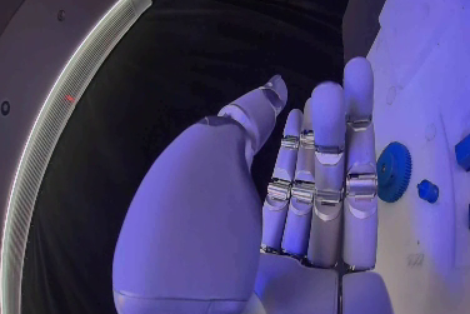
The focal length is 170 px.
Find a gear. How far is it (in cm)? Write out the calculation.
Pixel: (394, 172)
Edge pixels: (394, 141), (394, 202)
Size in the image = 202 - 141 = 61 px
Actual size ≈ 5.8 cm
Distance = focal length × actual size / size in the image = 170 × 5.8 / 61 = 16.2 cm
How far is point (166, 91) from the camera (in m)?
0.818
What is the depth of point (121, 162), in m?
0.716
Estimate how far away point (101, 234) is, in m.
0.610
